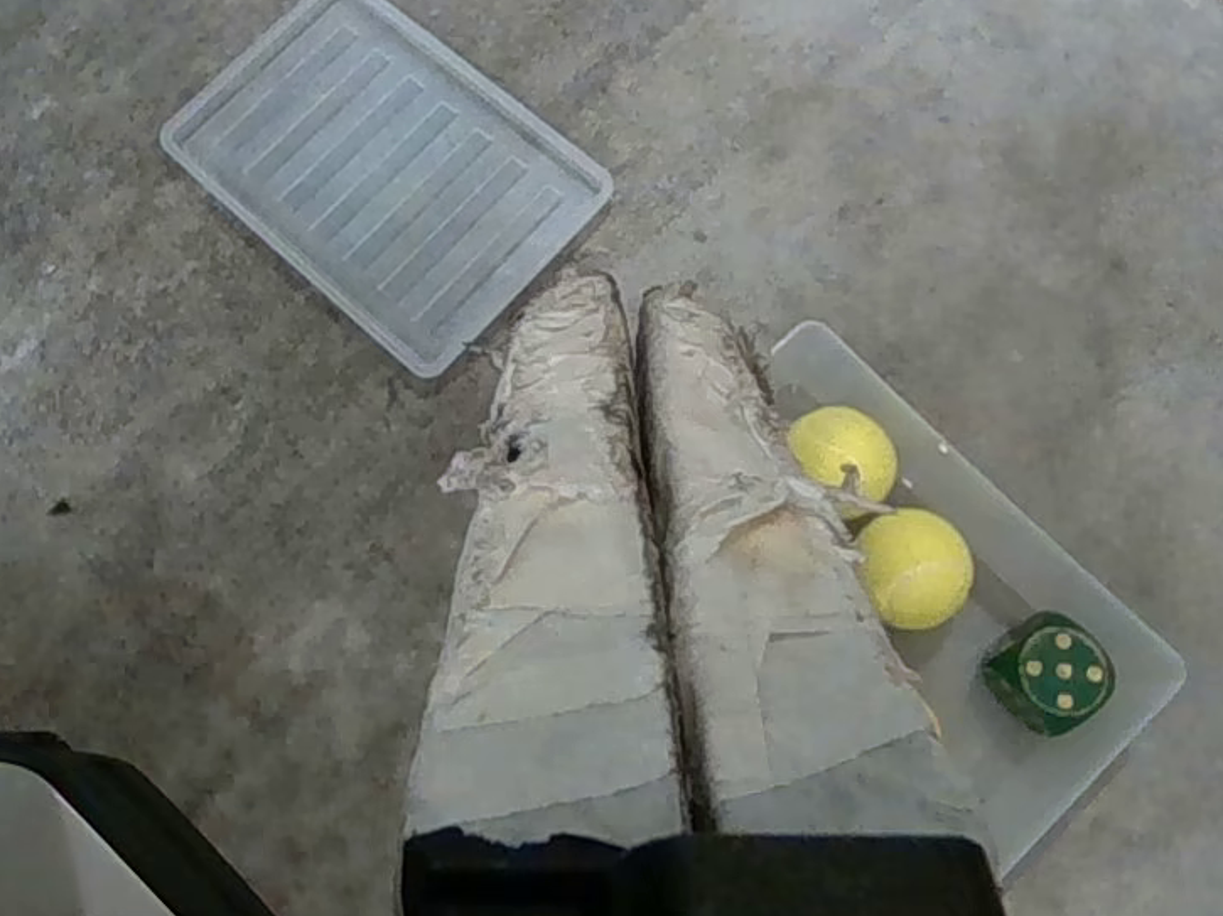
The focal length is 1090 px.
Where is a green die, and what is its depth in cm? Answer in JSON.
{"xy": [1045, 663], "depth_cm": 55.6}
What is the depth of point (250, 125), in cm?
74.7
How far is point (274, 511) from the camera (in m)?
0.665
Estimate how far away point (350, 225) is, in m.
0.718
